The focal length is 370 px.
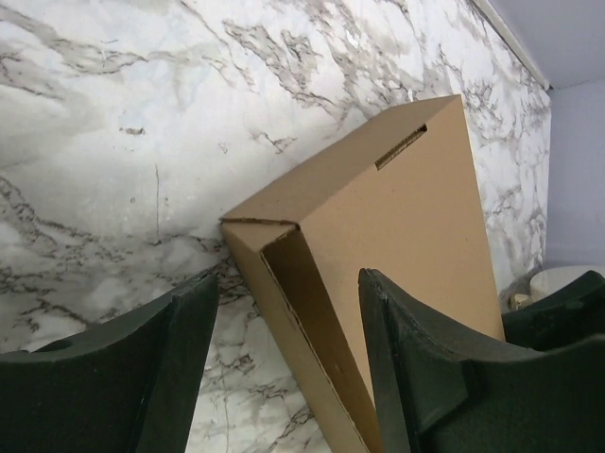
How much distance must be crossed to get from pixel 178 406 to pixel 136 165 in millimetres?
108

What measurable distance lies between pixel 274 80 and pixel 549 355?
0.212 m

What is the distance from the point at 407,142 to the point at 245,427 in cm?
18.9

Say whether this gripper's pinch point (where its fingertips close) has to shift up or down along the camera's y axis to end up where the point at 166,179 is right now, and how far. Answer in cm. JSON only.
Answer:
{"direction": "up", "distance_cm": 4.3}

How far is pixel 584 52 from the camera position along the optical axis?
1.925ft

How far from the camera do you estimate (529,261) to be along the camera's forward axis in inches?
24.34

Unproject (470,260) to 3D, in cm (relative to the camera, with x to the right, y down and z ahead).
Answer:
(12.4, 2.2, 27.8)

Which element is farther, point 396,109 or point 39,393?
point 396,109

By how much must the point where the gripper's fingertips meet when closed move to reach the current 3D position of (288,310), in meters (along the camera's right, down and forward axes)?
(-0.001, 0.018, 0.025)

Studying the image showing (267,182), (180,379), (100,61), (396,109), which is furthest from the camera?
(396,109)

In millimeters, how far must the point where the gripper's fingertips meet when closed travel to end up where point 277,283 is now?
19

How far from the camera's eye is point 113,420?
0.069 m

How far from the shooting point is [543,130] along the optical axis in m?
0.651

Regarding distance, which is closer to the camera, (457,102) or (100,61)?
(100,61)

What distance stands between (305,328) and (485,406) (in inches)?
5.09

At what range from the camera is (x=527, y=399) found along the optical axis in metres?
0.046

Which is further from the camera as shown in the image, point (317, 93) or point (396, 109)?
point (396, 109)

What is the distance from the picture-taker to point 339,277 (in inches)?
6.54

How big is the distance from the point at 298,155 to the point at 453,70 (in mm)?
255

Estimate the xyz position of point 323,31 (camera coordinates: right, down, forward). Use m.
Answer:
(0.012, -0.135, 0.248)

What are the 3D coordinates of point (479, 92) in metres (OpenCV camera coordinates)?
(0.209, -0.167, 0.442)

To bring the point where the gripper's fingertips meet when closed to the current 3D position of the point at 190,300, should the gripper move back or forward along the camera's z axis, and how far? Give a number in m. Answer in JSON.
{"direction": "back", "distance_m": 0.035}

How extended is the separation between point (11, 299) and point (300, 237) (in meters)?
0.110

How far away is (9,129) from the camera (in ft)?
0.438

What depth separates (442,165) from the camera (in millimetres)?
239

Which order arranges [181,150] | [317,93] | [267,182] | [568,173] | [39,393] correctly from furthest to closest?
[568,173] > [317,93] > [267,182] > [181,150] > [39,393]

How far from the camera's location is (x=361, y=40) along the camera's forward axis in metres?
0.277
